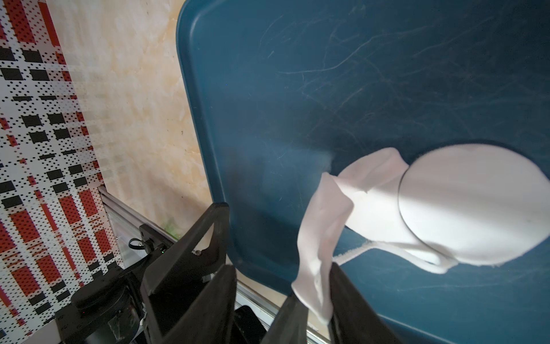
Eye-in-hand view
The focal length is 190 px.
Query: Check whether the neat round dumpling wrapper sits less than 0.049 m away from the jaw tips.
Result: nope
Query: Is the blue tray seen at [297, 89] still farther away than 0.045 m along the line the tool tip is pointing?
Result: yep
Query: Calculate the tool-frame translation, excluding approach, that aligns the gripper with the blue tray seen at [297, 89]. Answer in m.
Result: right 0.014 m / up 0.073 m
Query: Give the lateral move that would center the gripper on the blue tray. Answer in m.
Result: right 0.014 m
